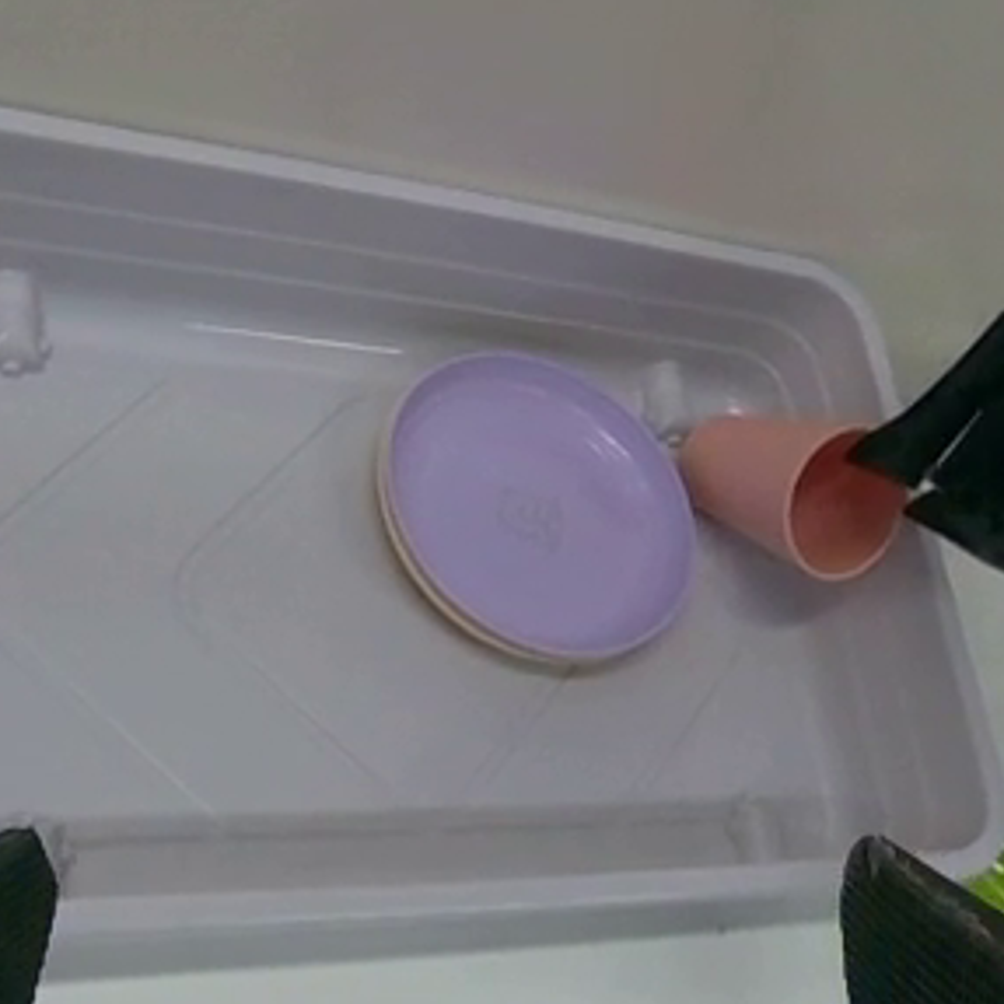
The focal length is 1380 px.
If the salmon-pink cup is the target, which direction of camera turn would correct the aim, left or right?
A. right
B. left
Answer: A. right
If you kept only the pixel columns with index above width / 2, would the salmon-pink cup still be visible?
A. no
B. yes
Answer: B. yes
